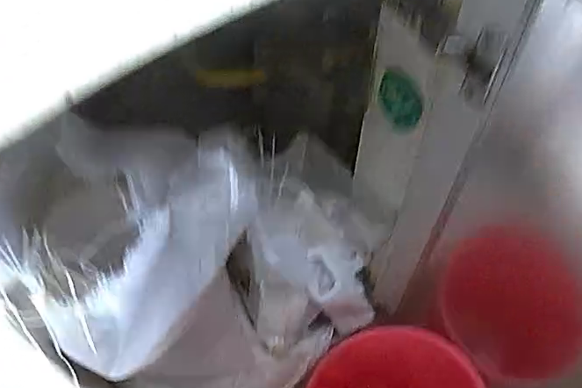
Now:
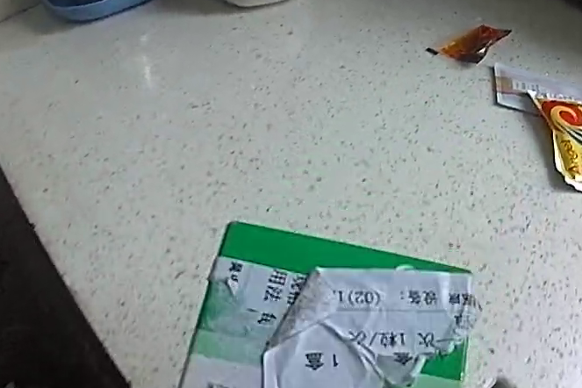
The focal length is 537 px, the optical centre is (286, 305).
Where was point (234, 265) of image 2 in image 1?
out of view
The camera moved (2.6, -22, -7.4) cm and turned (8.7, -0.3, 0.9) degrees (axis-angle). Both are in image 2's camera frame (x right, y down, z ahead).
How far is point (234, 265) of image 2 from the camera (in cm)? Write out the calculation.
Match in image 1: out of view, so can't triangulate
Depth ≈ 10.6 cm
